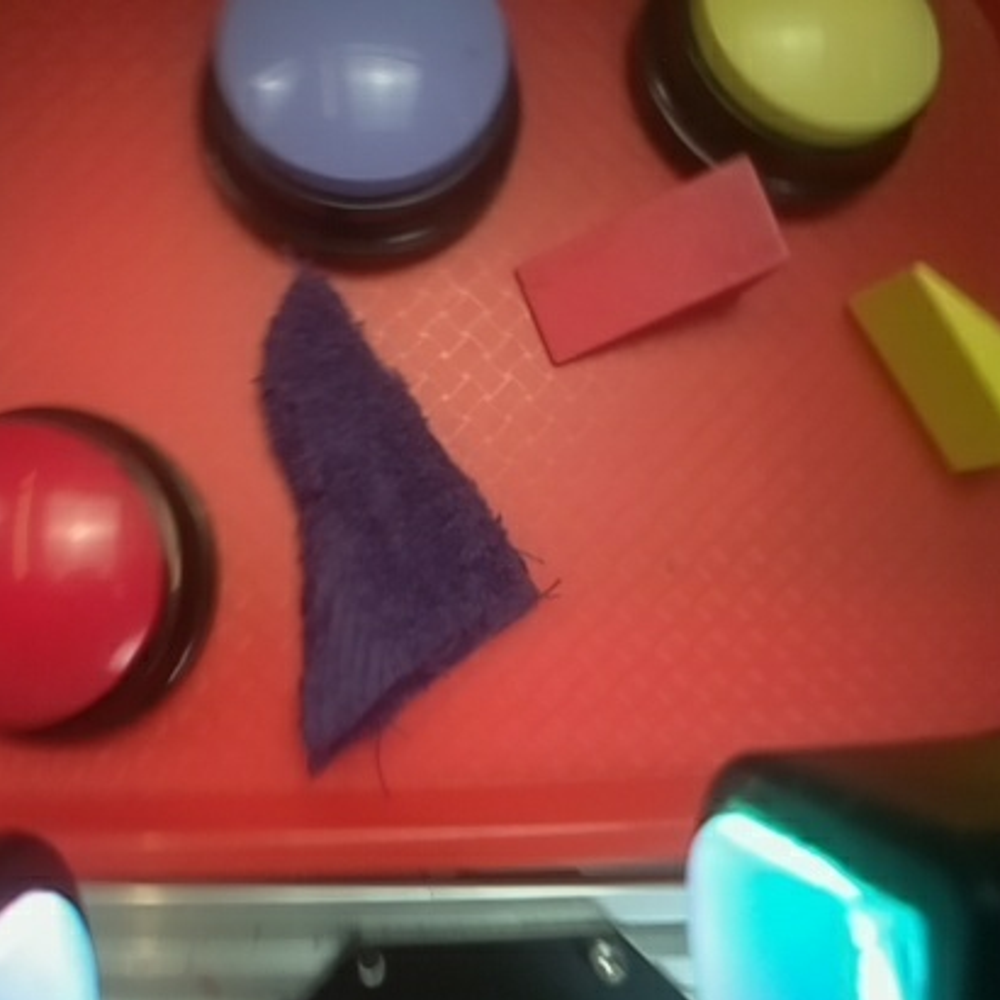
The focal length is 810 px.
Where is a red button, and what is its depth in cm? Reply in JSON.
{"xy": [23, 572], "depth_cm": 17.9}
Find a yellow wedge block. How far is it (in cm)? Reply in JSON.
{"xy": [964, 371], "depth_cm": 20.6}
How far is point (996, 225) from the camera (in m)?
0.235
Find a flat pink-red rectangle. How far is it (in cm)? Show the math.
Position in the image: (653, 259)
Opposite edges: (535, 322), (770, 205)
Size in pixels = √((770 - 535)² + (322 - 205)²) = 263 px
True size ≈ 6.7 cm
Depth = focal length × true size / size in pixels = 810 × 6.7 / 263 = 20.6 cm
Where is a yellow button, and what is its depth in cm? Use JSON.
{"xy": [811, 69], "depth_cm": 19.3}
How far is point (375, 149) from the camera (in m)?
0.190
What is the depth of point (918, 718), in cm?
23.0
